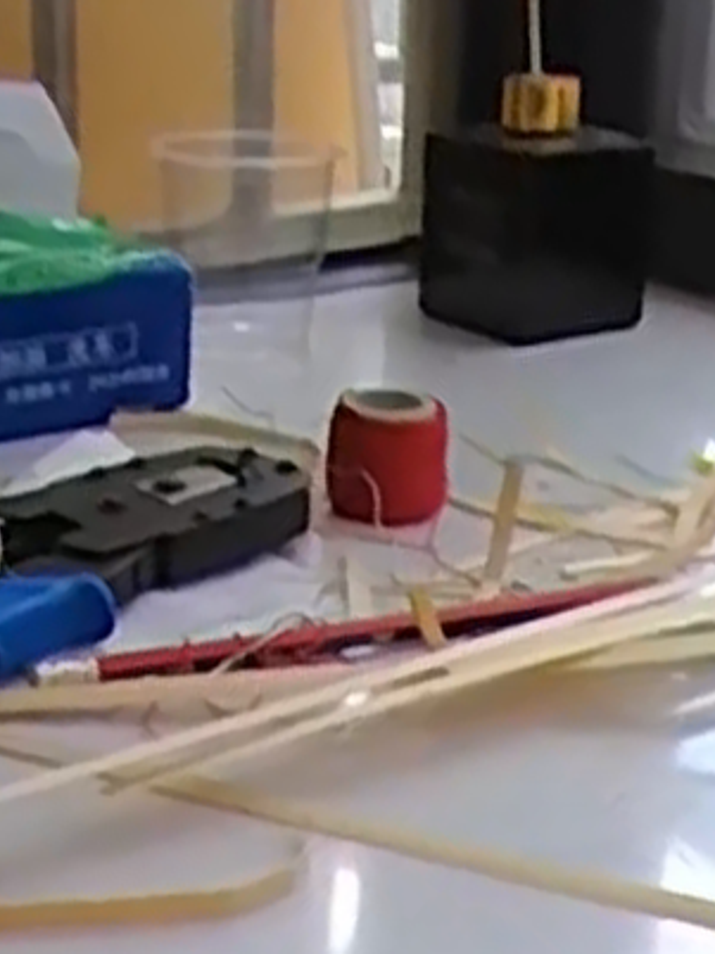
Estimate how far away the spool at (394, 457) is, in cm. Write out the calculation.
Opposite edges: (386, 387), (386, 528)
Physical size ≈ 4.1 cm
Size in pixels = 528 - 387 = 141 px
Focal length ≈ 1770 px
Distance = focal length × physical size / size in pixels = 1770 × 4.1 / 141 = 51.5 cm
